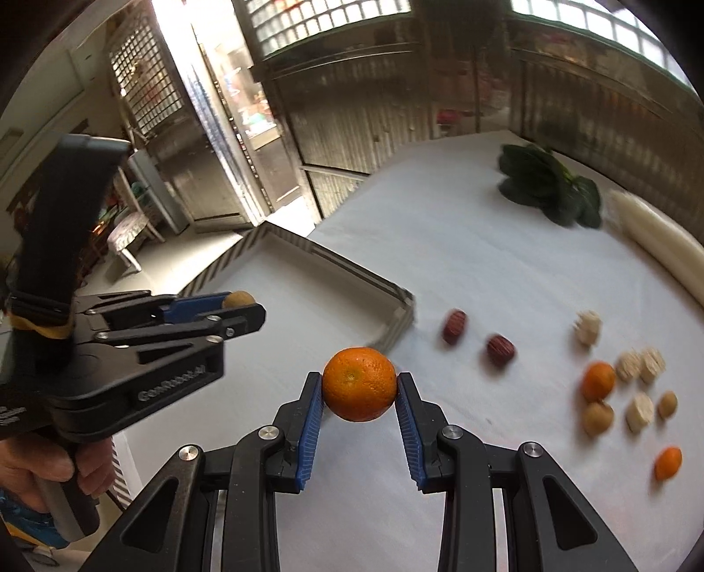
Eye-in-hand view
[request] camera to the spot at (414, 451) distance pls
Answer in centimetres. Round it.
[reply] 7 cm.
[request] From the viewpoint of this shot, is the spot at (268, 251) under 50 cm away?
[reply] Yes.
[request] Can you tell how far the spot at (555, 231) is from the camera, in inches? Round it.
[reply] 10 in.
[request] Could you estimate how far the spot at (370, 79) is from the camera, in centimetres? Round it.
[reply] 51 cm.
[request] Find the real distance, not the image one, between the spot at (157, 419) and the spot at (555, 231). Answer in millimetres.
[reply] 505 mm.
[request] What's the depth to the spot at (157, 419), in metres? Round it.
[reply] 0.22 m.
